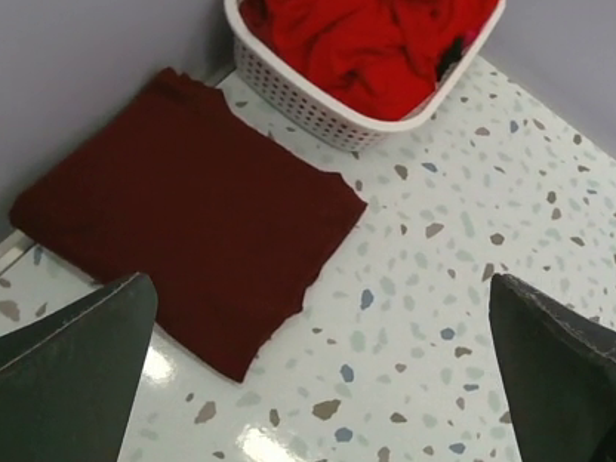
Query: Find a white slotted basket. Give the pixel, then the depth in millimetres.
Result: (313, 105), 570 mm
